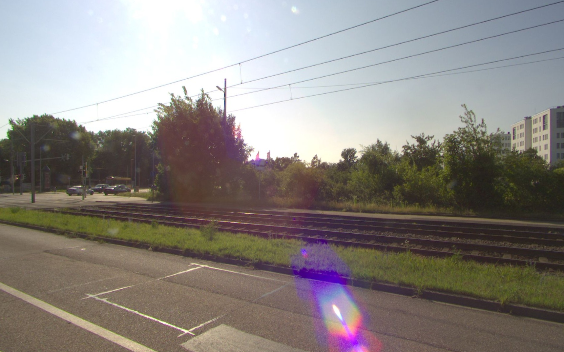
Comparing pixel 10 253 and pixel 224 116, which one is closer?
pixel 10 253

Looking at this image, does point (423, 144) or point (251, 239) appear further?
point (423, 144)

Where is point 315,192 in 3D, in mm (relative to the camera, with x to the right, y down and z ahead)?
(2588, 1213, 24961)

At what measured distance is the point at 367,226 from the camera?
12.2 m

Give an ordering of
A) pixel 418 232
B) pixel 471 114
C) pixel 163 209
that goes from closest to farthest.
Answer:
1. pixel 418 232
2. pixel 471 114
3. pixel 163 209

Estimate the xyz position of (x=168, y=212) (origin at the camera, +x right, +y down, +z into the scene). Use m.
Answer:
(-6.82, 2.14, 19.18)

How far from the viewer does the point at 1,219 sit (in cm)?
1331

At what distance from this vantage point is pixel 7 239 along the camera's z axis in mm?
8766

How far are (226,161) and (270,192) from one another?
6.25m

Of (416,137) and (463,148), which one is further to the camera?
(416,137)

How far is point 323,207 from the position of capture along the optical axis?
889 inches

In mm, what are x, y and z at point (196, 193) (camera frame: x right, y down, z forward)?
(-8596, 1662, 32121)

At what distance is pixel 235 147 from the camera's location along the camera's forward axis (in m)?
30.8

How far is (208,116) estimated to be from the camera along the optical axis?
2932cm

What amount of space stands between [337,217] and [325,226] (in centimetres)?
271

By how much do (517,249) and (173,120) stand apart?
2958 cm

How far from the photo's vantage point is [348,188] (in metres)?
23.6

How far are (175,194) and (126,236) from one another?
2652 centimetres

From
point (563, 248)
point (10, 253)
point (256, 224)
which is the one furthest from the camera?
point (256, 224)

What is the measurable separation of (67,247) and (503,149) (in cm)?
1966

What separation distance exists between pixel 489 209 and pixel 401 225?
8107 millimetres

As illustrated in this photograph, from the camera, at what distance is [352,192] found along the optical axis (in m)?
24.0

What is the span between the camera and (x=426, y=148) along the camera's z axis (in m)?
37.2
